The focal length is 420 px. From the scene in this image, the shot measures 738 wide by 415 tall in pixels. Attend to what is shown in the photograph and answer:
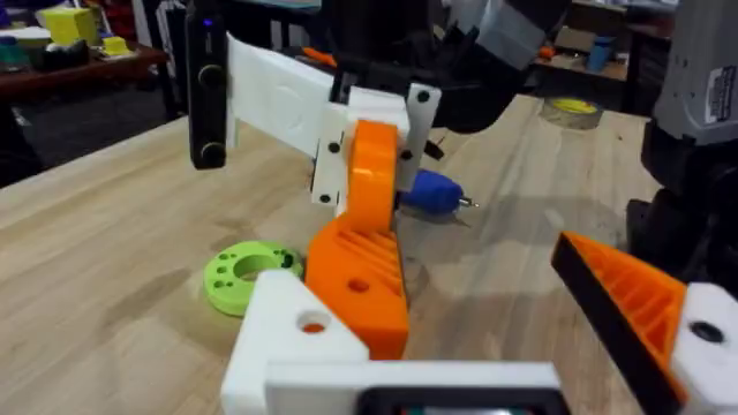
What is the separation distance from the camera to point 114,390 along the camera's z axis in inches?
11.89

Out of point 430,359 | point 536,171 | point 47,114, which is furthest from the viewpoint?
point 47,114

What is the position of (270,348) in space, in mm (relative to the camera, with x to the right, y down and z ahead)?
(-27, 39, 119)

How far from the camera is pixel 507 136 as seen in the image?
0.720 metres

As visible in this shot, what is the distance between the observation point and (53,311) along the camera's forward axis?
359 millimetres

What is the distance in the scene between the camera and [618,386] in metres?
0.325

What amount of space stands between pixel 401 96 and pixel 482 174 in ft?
1.259

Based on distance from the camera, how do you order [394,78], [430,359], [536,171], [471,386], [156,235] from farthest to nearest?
1. [536,171]
2. [156,235]
3. [430,359]
4. [394,78]
5. [471,386]

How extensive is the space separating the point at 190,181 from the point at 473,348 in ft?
1.333

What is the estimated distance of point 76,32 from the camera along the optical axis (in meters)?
1.361

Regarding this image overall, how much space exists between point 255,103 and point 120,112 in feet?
10.727

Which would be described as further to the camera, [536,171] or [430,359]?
[536,171]

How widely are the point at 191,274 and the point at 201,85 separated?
18.6 centimetres

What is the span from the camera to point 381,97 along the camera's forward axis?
23.3cm

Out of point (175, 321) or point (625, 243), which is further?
point (625, 243)

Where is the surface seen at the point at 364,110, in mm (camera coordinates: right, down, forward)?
(0, -52, 212)

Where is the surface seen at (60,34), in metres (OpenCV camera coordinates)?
(-0.984, -0.574, 1.354)

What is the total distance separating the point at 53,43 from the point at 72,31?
77mm

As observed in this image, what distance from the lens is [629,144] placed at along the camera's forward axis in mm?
711

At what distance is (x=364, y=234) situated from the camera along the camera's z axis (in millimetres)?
186

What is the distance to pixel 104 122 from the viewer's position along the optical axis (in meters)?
2.862

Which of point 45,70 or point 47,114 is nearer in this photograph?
point 45,70

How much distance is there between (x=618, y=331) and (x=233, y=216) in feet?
1.371
